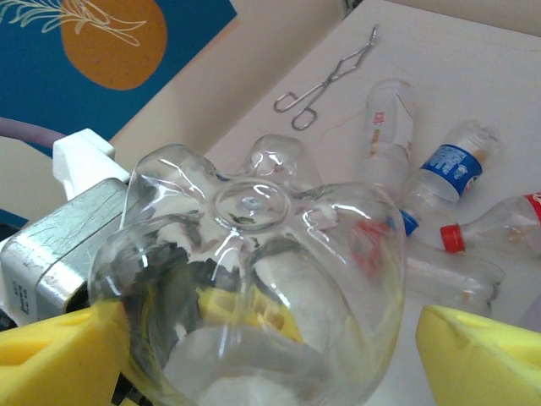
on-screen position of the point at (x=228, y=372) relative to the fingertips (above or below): Below.
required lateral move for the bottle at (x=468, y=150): Right.
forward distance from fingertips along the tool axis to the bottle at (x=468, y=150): 29.5 cm.
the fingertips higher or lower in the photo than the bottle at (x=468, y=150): Lower.
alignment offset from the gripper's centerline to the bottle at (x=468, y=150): 22.3 cm right, then 4.2 cm down.
